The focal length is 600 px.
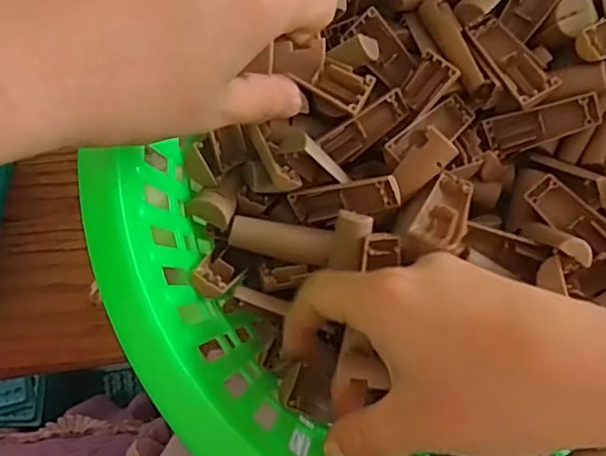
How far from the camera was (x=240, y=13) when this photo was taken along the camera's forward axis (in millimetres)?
165

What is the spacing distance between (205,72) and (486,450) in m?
0.14

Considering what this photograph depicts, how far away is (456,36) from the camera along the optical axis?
29.1 centimetres

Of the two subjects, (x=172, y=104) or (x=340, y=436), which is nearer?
(x=172, y=104)

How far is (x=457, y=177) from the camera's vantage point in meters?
0.28

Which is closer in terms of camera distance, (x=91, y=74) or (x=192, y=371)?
(x=91, y=74)

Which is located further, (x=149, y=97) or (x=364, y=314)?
(x=364, y=314)

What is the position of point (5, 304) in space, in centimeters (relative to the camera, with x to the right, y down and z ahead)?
(-16.2, 4.2, 32.1)

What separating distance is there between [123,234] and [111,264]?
12 millimetres

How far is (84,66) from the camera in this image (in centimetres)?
14.4

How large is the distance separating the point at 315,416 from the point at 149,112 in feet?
0.52

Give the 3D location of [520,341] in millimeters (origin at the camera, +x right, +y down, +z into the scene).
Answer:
(63, 33, 176)

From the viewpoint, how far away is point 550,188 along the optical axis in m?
0.29

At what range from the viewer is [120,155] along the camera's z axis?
0.732 ft

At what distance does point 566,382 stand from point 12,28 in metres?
0.17

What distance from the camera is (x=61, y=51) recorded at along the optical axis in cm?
14.0

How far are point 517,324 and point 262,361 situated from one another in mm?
126

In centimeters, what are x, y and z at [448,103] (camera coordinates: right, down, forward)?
(7.1, -6.1, 29.8)

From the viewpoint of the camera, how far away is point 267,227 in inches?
10.81

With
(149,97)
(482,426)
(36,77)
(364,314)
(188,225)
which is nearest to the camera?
(36,77)

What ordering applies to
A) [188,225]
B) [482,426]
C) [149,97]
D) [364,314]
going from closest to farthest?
1. [149,97]
2. [482,426]
3. [364,314]
4. [188,225]

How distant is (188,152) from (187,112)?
4.15 inches

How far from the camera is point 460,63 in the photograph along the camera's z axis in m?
0.29
